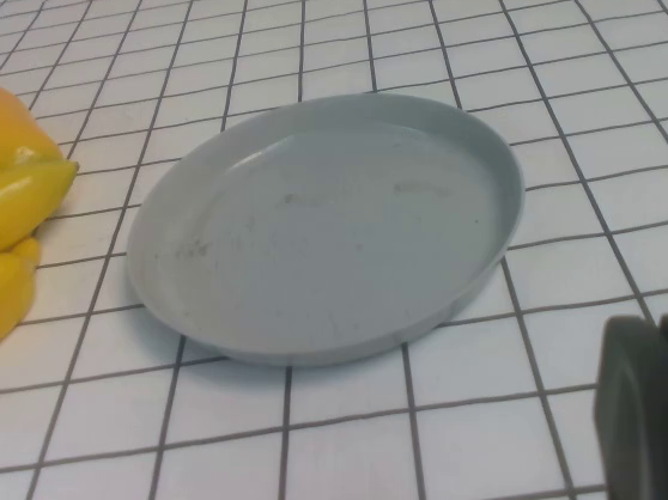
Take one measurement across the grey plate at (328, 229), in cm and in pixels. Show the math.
Physical size ≈ 18.6 cm
Opposite edges: (130, 270), (522, 192)
Size in pixels = √((522 − 130)² + (270 − 192)²) = 400 px
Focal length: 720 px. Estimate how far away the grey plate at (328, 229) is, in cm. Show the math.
Distance = focal length × physical size / size in pixels = 720 × 18.6 / 400 = 33.5 cm
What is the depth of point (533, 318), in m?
0.299
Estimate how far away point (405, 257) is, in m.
0.335
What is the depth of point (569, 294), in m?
0.306
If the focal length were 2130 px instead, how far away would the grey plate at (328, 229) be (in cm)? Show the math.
Distance = focal length × physical size / size in pixels = 2130 × 18.6 / 400 = 99.0 cm
